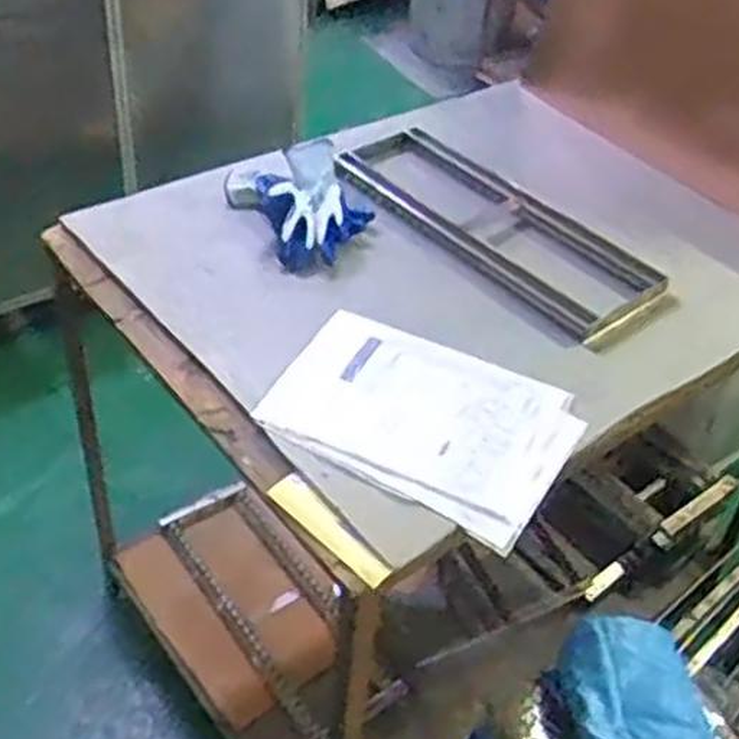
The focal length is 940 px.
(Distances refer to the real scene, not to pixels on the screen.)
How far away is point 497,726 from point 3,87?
1.592 meters

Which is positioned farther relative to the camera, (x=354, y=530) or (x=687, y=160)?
(x=687, y=160)

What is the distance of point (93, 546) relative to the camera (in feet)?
5.815

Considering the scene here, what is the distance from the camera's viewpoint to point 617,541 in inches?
72.11

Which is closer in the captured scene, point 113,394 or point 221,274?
point 221,274

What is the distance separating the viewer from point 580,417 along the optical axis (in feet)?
3.439

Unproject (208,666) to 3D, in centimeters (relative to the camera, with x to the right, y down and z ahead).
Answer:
(-26.9, 49.5, 156.2)

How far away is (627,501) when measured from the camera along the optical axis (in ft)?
5.972

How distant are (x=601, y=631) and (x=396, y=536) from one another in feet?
1.300

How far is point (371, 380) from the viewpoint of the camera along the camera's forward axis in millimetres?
1077

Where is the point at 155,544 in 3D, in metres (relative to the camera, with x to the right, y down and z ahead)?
(-0.386, 0.316, 1.685)

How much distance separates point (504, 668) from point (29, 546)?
0.911m

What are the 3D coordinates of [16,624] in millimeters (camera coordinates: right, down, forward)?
(-627, 453, 1662)

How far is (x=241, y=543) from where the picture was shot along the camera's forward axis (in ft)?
5.652

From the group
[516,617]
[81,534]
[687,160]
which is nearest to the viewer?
[516,617]

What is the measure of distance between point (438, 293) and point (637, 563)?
769 mm

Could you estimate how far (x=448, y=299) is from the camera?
1.220 meters

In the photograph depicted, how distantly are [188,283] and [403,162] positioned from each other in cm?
38.8

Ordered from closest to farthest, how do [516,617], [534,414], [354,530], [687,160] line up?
1. [354,530]
2. [534,414]
3. [516,617]
4. [687,160]

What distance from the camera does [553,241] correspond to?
1.294m

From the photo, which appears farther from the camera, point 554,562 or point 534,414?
point 554,562

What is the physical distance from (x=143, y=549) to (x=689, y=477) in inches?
40.78

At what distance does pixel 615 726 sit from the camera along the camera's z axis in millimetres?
1128
